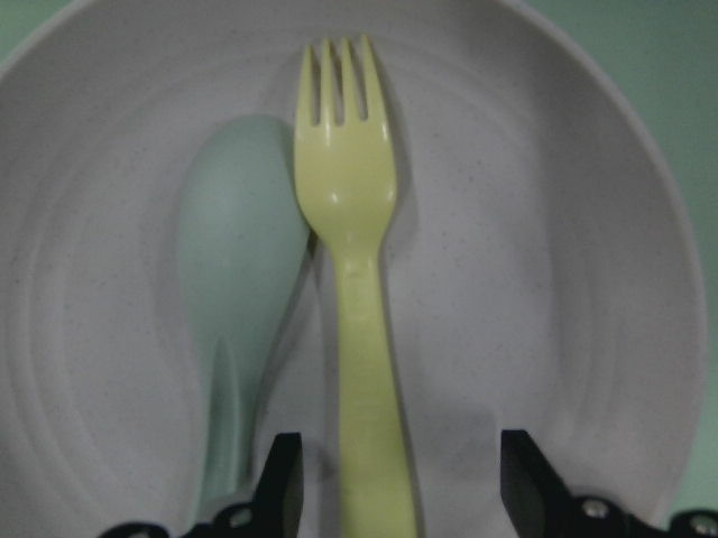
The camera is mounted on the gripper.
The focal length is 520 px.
As far as I can tell, the spot at <436, 80> is 13.7 cm from the camera.
The estimated depth of the spot at <650, 511> from the camera is 12.8 cm.
Looking through the camera, the spot at <381, 102> is about 13.1 cm away.
In camera coordinates, the spot at <26, 215> has a depth of 13.8 cm.
